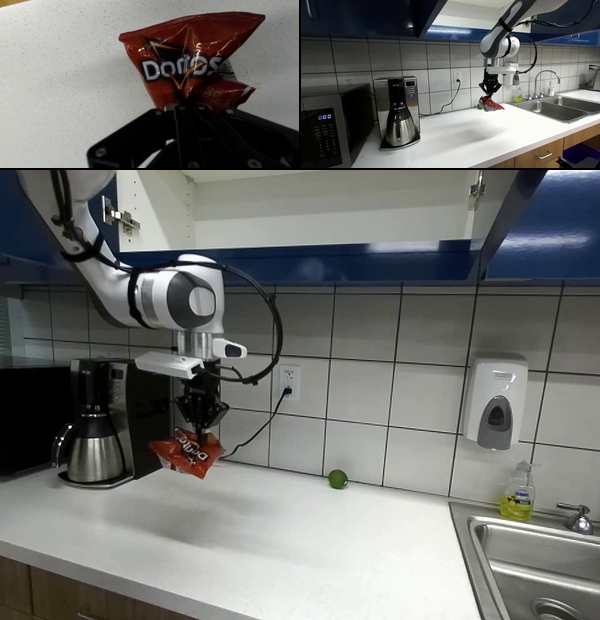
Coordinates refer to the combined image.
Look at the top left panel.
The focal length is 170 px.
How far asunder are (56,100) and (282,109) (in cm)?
56.7

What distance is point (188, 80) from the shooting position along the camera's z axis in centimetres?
14.6

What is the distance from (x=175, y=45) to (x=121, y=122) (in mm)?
337

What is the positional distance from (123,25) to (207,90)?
0.255m

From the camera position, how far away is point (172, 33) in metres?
0.139

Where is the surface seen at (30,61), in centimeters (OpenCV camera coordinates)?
(-25.7, -5.0, 36.6)

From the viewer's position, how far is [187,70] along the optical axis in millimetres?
145

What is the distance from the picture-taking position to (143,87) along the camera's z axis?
0.399 metres

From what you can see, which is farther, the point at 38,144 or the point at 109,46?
the point at 38,144

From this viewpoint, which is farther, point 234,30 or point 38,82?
point 38,82

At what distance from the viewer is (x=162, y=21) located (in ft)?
1.129

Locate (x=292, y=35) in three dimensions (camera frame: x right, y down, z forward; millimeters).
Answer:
(304, -105, 368)

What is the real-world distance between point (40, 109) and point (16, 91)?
0.207 ft

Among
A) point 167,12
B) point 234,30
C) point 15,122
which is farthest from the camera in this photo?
point 15,122

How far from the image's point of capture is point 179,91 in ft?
0.500

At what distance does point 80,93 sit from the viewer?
0.401 meters

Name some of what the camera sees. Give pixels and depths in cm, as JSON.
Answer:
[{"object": "pale speckled counter", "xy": [58, 92], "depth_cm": 39.9}, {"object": "packet", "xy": [198, 28], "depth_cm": 13.7}]

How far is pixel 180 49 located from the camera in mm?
143
